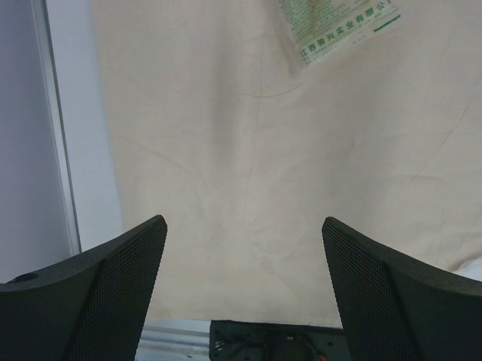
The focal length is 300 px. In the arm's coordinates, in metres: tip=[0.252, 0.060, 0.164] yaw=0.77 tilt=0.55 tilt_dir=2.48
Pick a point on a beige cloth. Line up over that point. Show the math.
Beige cloth: at (238, 150)
Going straight down, the gripper lands at: (257, 156)
Error right in the image ≈ -0.019 m
Error up in the image ≈ 0.006 m
Image right, in the arm's axes = (cos(yaw), sin(yaw)) = (cos(0.77), sin(0.77)) = (0.718, 0.696)
Image up, in the arm's axes = (-sin(yaw), cos(yaw)) = (-0.696, 0.718)
Move = error right × image right + error up × image up = -0.019 × (0.718, 0.696) + 0.006 × (-0.696, 0.718) = (-0.018, -0.009) m
Goal = tip + move = (0.252, 0.060) + (-0.018, -0.009) = (0.234, 0.051) m
Length of the move = √((-0.018)² + (-0.009)²) = 0.02012 m
Lined up to begin with (within 0.02 m)? 0.02012 ≥ 0.02, so no
